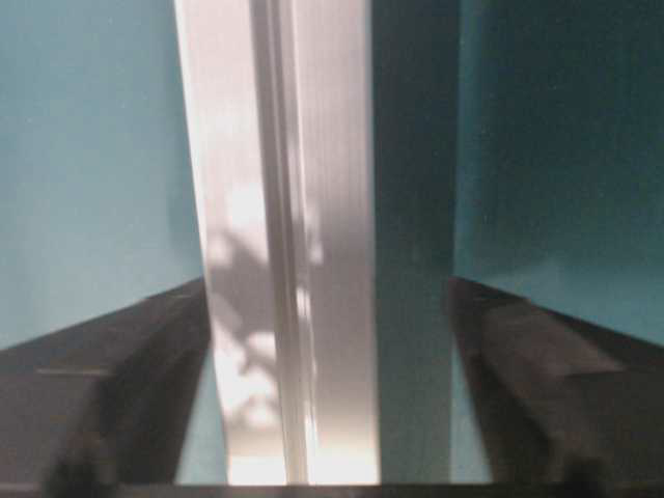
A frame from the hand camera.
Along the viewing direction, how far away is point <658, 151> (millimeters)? 159 mm
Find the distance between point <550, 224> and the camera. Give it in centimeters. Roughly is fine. 17 cm
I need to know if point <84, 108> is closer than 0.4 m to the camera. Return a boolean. true
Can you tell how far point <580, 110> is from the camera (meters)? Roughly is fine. 0.16 m
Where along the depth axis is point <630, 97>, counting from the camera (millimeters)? 155 mm
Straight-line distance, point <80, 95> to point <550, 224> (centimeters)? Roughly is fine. 12 cm
